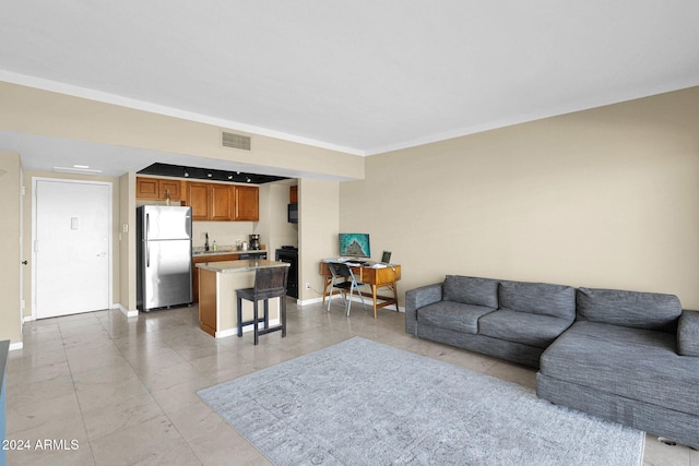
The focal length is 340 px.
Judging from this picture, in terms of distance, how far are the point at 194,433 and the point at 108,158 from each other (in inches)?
132

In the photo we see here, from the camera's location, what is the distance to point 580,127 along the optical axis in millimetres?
3656

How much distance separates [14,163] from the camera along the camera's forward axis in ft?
12.2

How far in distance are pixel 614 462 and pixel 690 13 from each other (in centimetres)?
273

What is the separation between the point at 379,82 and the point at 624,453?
10.4 ft

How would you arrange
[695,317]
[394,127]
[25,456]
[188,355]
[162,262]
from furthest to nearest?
[162,262]
[394,127]
[188,355]
[695,317]
[25,456]

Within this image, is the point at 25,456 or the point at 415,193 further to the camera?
the point at 415,193

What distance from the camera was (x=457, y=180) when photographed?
4.70m

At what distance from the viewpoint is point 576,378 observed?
2477 millimetres

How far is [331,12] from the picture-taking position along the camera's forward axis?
6.82ft

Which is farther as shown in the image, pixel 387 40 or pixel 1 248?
pixel 1 248

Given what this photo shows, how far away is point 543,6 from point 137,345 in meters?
4.81

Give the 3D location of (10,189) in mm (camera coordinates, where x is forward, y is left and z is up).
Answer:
(3693, 3639, 469)

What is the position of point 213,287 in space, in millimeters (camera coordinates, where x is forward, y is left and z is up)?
(4215, 1665, -669)

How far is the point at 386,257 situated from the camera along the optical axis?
5.45 m

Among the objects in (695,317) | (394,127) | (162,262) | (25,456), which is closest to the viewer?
(25,456)

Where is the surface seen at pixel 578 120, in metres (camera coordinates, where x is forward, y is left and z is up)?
(3.67, -2.44, 1.20)

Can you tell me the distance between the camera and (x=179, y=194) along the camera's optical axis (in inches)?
237

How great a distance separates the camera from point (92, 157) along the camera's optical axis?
3955mm

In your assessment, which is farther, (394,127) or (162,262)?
(162,262)

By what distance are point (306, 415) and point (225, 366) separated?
48.7 inches

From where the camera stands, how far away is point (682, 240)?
314cm

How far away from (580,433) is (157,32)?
380cm
